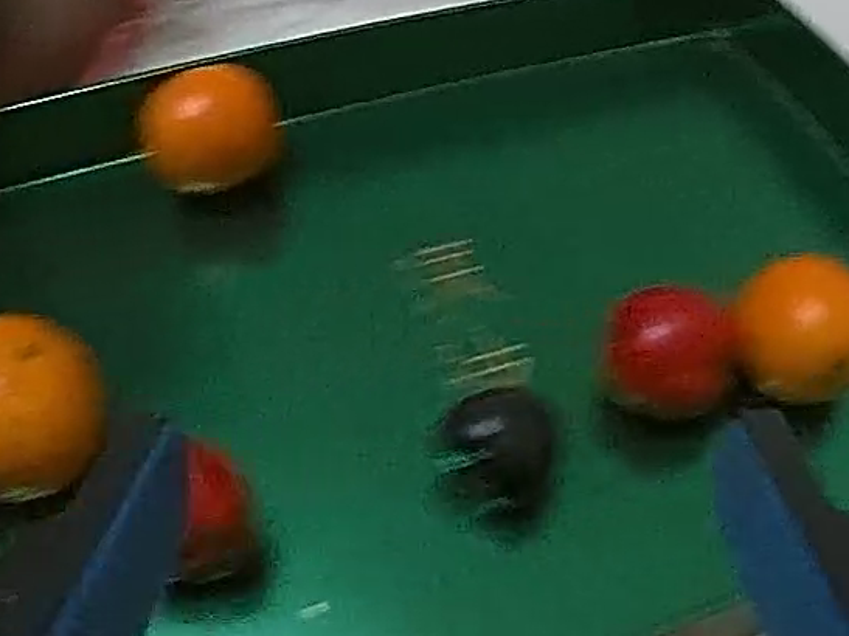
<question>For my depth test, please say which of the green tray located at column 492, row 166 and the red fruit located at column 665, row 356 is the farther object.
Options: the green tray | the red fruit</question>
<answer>the green tray</answer>
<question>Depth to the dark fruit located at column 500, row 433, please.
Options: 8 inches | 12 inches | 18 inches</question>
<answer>8 inches</answer>
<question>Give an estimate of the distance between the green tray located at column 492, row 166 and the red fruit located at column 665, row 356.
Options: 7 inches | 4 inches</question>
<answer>4 inches</answer>
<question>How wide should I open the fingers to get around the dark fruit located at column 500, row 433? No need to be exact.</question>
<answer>1 inch</answer>
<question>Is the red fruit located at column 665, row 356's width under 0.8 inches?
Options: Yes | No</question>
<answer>No</answer>
